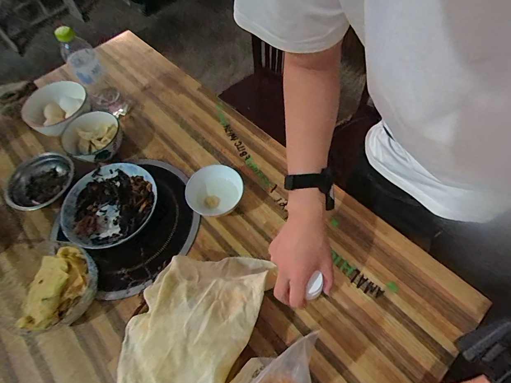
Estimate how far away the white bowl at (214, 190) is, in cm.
60.1
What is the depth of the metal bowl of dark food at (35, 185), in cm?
67.4
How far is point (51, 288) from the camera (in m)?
0.507
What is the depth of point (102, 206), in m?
0.603
